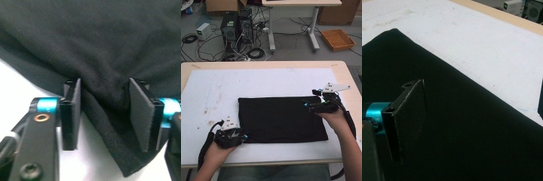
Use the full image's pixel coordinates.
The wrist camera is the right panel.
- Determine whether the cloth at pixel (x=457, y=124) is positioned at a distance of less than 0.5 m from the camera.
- Yep
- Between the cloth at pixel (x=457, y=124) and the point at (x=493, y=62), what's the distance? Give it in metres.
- 0.144 m
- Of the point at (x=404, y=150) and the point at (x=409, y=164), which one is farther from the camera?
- The point at (x=409, y=164)
